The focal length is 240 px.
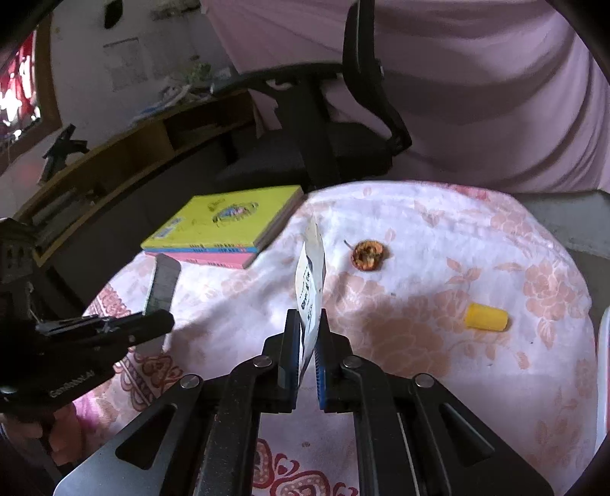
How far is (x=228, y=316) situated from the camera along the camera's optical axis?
16.5cm

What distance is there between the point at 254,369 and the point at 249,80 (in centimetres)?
40.0

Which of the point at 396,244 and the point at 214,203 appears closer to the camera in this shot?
the point at 396,244

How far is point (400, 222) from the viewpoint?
0.195 m

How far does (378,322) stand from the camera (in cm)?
14.0

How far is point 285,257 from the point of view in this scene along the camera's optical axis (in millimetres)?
204

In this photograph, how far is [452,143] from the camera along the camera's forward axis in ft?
2.206

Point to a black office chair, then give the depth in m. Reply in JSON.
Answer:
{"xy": [324, 149], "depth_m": 0.395}

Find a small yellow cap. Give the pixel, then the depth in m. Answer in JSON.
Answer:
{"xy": [486, 318], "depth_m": 0.112}

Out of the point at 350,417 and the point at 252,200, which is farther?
the point at 252,200

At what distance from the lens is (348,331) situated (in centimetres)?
13.9

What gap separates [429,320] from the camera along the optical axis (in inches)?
5.22

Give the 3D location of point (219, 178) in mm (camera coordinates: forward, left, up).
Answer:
(501, 191, 176)

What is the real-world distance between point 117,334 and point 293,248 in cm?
15.9

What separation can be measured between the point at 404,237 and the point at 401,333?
0.291 ft

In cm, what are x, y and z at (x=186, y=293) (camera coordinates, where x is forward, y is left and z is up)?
(20.2, 11.0, -3.7)

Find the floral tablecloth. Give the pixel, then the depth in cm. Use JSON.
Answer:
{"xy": [438, 237], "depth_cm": 17.4}

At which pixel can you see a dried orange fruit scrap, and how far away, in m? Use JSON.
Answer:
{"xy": [368, 255], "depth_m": 0.183}

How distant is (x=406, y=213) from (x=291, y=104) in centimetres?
28.1

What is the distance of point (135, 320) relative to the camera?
0.420 feet

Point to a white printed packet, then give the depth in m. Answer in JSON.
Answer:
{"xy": [310, 282], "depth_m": 0.099}

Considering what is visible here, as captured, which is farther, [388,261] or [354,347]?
[388,261]
